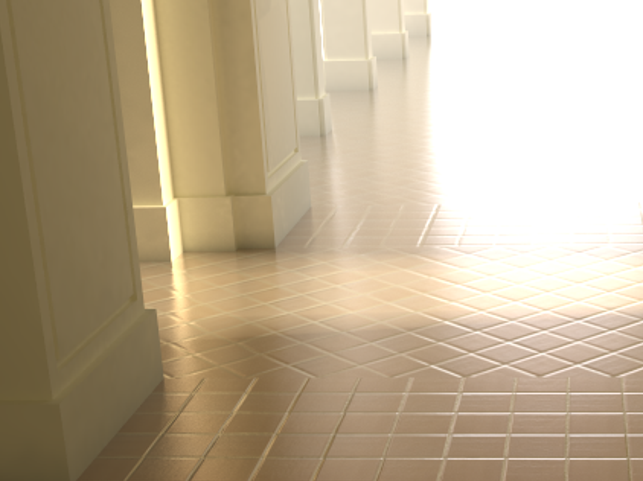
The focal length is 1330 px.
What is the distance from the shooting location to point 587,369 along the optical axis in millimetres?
7523

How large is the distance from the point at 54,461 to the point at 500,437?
85.0 inches

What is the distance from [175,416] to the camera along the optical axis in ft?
23.8

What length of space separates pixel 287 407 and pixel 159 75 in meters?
3.96

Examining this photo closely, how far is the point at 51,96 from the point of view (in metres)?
6.51

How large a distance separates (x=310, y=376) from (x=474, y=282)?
6.93ft

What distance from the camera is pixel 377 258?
403 inches

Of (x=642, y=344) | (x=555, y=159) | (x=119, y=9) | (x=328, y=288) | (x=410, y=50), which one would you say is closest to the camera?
(x=642, y=344)

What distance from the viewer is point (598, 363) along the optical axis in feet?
25.0

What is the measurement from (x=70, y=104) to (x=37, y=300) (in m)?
1.05

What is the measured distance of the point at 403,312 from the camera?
28.9 ft

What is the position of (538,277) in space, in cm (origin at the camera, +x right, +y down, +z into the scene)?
(155, 27, 944)

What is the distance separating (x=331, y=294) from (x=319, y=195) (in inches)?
131

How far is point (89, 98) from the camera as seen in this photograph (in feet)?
22.9

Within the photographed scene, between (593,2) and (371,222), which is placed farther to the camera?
(593,2)

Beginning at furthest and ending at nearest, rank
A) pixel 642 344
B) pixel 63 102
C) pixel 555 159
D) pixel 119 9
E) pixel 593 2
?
pixel 593 2 > pixel 555 159 > pixel 119 9 > pixel 642 344 > pixel 63 102

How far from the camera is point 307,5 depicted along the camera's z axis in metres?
15.5

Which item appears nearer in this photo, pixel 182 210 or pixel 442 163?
pixel 182 210

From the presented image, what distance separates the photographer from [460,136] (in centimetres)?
1534

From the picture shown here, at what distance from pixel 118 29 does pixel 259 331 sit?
2.81m

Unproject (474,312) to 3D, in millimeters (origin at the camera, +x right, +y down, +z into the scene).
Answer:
(1005, 476, 8718)

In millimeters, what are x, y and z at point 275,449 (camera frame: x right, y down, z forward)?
(-231, 1052, 6699)

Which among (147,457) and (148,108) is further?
(148,108)
